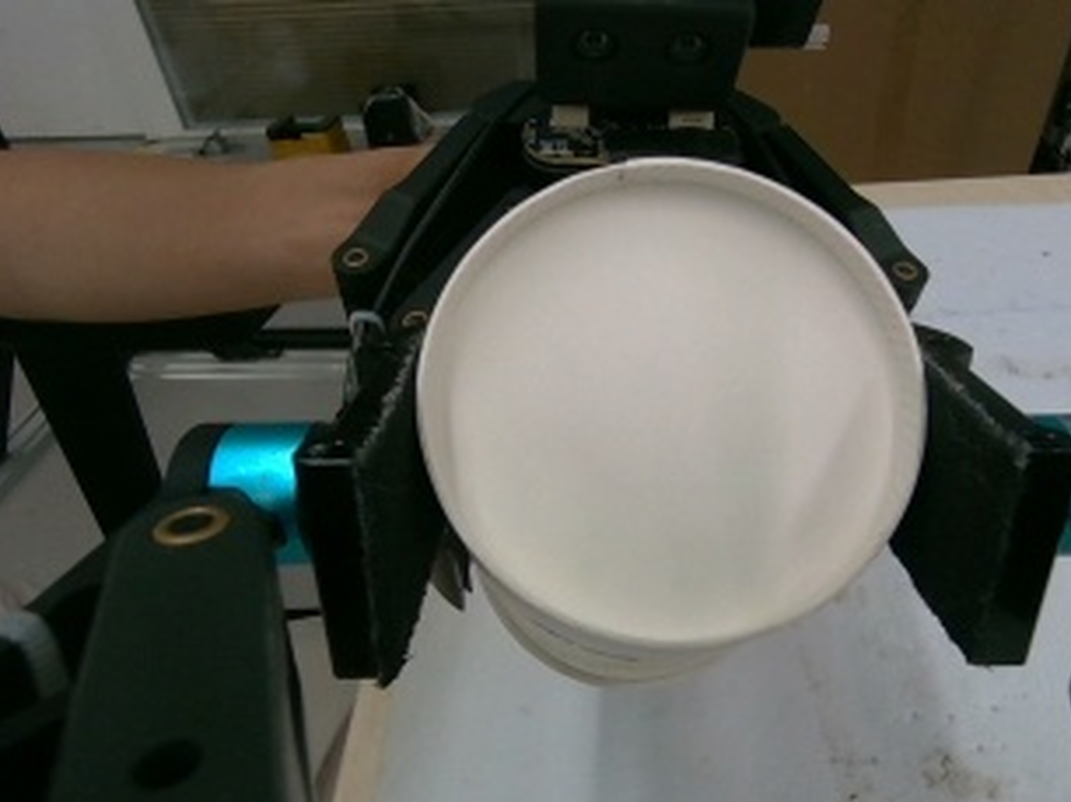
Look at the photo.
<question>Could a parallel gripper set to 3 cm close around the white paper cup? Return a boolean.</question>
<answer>false</answer>
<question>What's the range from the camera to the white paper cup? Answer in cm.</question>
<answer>9.3 cm</answer>
